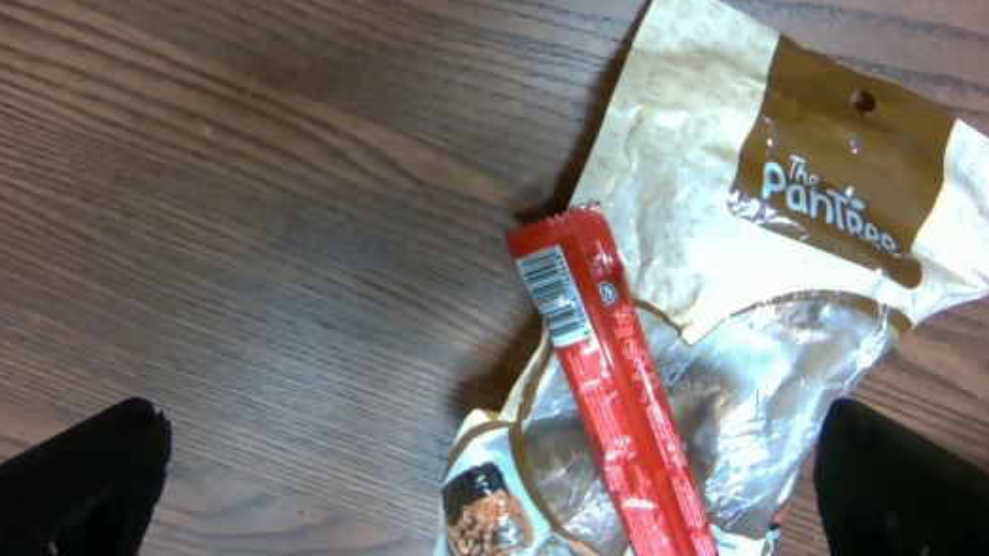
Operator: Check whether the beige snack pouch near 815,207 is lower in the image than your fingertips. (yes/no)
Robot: No.
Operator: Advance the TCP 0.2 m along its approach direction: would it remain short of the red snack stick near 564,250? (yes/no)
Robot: No
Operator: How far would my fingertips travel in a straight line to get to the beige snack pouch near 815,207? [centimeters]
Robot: Around 15 cm, I'd say.
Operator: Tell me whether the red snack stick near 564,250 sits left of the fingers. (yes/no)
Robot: No
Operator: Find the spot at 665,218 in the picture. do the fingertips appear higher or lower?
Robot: The fingertips are lower in the picture.
